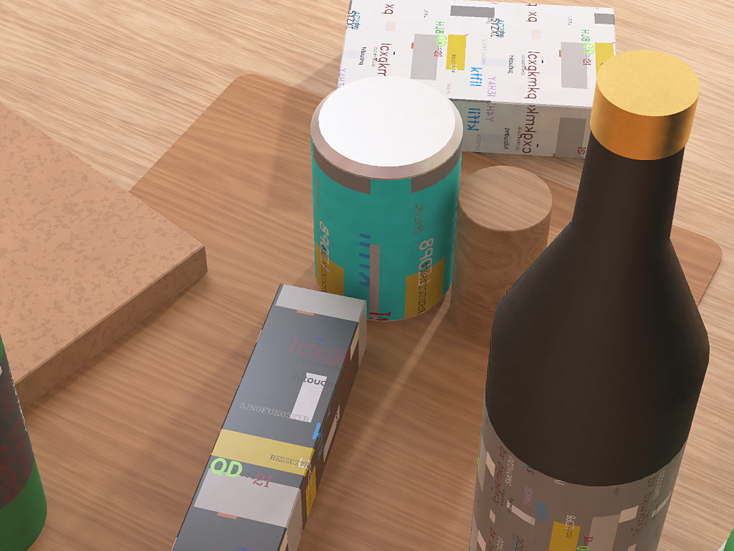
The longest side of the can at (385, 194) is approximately 126mm.
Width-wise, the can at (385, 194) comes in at 71mm.
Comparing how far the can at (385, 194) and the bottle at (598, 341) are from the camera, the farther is the can.
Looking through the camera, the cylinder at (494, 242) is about 691mm away.
